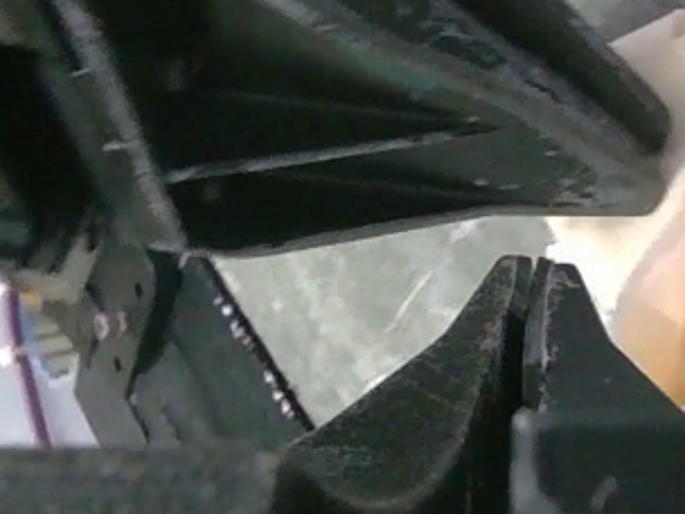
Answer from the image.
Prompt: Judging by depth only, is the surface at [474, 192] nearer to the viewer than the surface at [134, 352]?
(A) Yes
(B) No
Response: (A)

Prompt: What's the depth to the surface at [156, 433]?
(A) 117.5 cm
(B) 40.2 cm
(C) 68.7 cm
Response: (B)

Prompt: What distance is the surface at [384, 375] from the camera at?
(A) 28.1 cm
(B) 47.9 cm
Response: (A)

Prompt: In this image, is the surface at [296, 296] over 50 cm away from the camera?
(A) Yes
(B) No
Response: (B)

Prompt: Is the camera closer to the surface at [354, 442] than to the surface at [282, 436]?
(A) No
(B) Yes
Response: (B)

